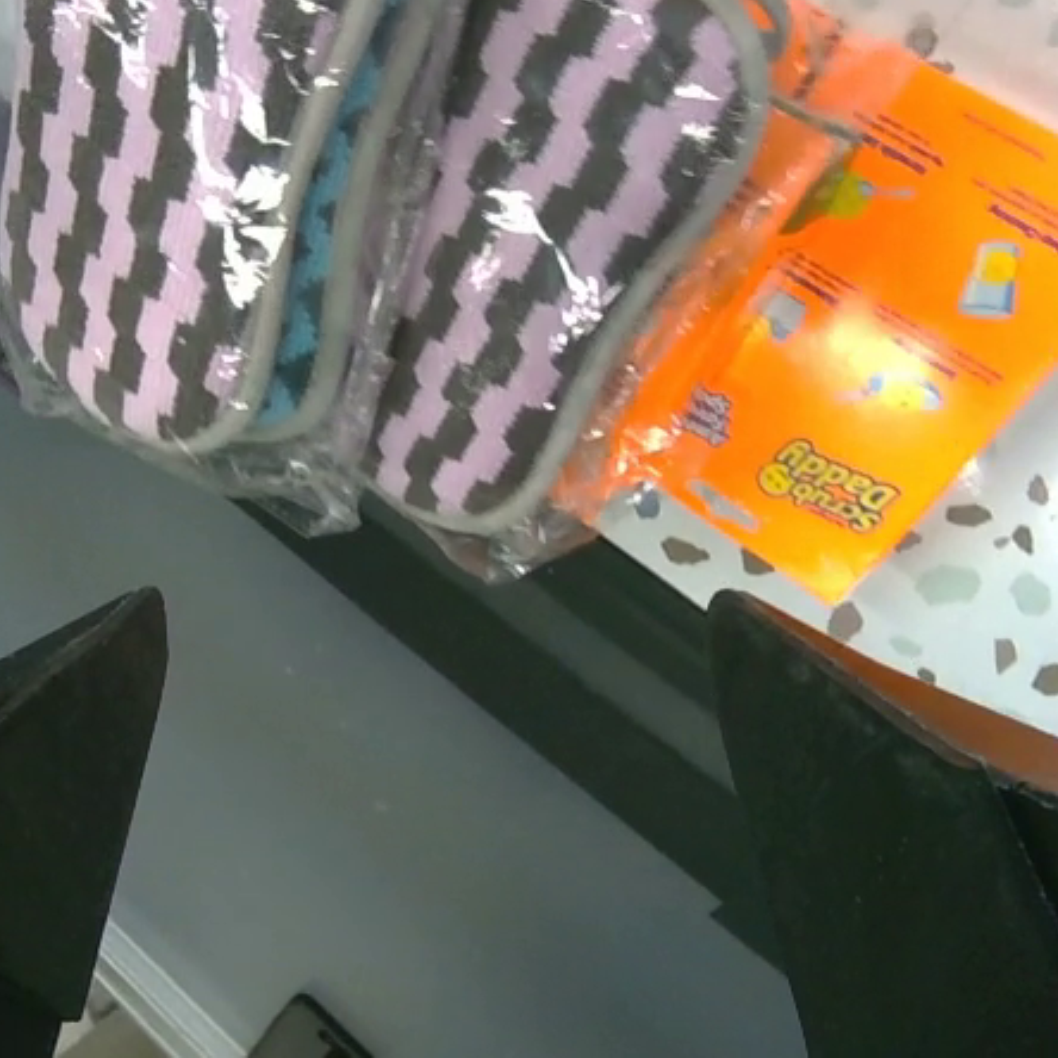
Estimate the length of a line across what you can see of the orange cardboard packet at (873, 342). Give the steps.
Real size ~ 14.9 cm
Opposite edges: (741, 541), (1024, 117)
Size in the image = sqrt((1024 - 741)**2 + (541 - 117)**2) = 510 px
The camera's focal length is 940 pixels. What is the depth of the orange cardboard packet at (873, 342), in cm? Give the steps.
Depth = focal length * real size / size in the image = 940 * 14.9 / 510 = 27.5 cm
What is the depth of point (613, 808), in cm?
43.5
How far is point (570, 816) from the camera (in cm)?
44.8
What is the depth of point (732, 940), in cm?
42.5
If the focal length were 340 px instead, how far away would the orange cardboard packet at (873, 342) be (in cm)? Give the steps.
Depth = focal length * real size / size in the image = 340 * 14.9 / 510 = 9.9 cm
